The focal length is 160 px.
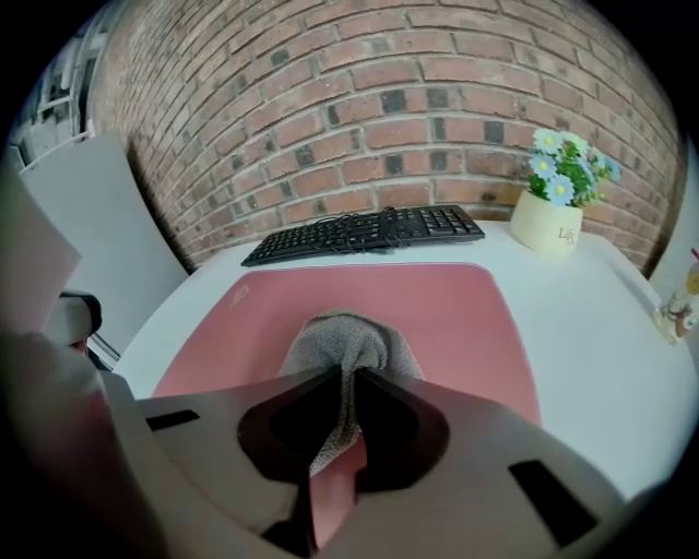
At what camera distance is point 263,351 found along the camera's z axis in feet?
0.493

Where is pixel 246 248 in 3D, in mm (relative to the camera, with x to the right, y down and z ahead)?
(-305, -105, 434)

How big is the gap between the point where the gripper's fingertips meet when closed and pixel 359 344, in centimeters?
1.8

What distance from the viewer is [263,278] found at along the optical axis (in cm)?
26.2

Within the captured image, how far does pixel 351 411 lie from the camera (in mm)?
100

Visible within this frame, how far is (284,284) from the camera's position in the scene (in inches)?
9.20

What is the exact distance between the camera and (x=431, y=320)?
137mm

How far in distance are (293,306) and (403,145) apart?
1.084ft

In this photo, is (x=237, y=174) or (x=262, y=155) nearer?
(x=262, y=155)

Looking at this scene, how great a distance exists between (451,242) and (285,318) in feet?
0.826

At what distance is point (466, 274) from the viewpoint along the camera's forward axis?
0.549 feet

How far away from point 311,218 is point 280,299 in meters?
0.256

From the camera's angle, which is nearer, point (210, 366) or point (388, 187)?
point (210, 366)

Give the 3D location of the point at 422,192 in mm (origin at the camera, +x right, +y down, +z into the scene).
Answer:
(145, -183, 291)

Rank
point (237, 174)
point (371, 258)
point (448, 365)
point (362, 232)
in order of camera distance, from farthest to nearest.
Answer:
1. point (237, 174)
2. point (362, 232)
3. point (371, 258)
4. point (448, 365)

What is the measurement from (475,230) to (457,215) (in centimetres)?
5.6

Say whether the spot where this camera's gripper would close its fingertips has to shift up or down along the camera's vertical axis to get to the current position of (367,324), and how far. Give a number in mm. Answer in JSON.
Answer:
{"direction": "up", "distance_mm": 24}

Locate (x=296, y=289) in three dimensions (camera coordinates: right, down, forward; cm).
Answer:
(-7.2, 0.8, 21.7)

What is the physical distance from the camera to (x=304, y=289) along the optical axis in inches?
8.39

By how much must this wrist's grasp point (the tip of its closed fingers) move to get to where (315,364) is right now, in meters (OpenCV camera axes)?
(-0.019, 0.007, 0.008)

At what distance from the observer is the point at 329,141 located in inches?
10.32

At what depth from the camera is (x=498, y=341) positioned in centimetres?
10.4

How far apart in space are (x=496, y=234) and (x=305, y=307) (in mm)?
320

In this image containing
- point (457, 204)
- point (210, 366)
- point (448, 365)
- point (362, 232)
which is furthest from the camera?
point (457, 204)

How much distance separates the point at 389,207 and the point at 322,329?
284mm

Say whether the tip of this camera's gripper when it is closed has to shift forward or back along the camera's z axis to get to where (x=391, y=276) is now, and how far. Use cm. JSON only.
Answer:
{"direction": "forward", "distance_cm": 8.8}

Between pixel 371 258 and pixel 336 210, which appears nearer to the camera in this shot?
pixel 371 258
